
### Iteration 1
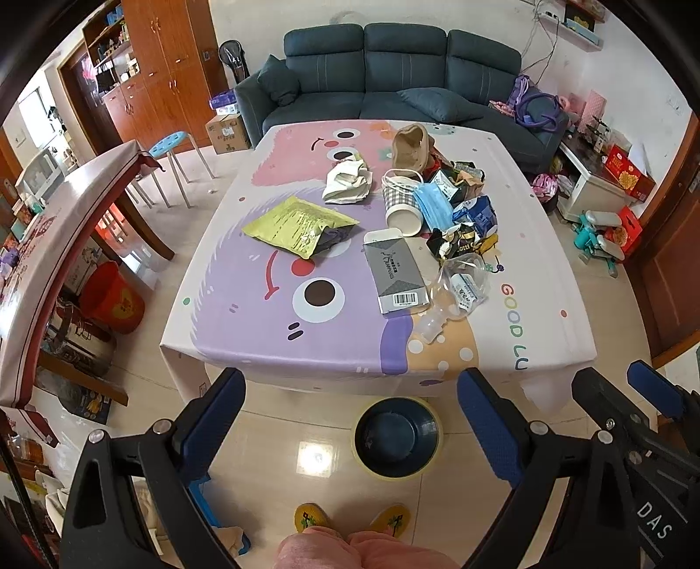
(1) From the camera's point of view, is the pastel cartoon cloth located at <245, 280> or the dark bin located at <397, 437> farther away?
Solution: It would be the dark bin.

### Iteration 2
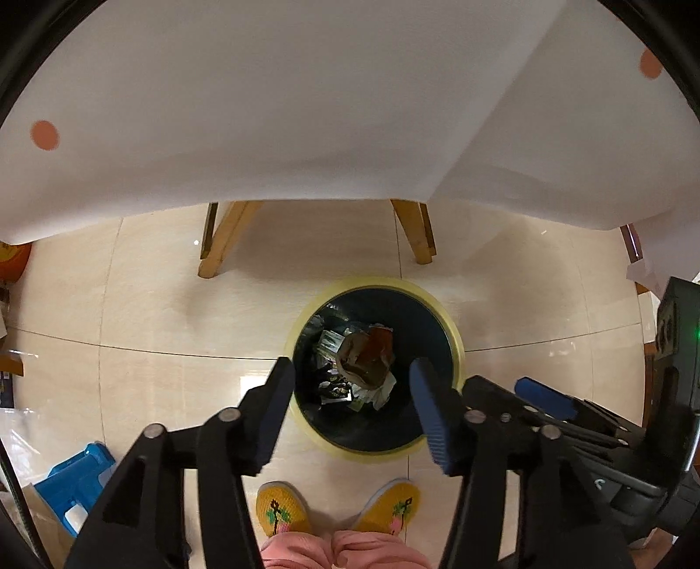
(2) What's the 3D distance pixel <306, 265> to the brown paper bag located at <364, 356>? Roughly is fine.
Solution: About 24 cm apart.
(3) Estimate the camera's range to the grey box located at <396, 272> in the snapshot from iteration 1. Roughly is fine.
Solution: Approximately 33 cm.
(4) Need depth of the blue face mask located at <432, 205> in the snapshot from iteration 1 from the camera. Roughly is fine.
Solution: Depth: 35 cm.
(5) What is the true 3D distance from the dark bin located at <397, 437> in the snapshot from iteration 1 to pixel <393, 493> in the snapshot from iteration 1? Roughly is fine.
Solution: It's about 20 cm.
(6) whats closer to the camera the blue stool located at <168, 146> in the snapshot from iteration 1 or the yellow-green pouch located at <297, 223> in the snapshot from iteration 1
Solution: Closer: the yellow-green pouch
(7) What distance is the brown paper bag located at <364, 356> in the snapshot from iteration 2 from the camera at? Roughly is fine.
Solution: The camera is 45 cm from the brown paper bag located at <364, 356> in the snapshot from iteration 2.
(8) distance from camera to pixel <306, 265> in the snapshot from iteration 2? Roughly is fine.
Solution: 58 cm, roughly.
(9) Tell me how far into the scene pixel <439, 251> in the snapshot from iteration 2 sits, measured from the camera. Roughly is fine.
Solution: About 63 cm.
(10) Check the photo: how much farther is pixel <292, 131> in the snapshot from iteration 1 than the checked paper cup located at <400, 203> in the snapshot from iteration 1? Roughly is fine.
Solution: Something like 26 cm.
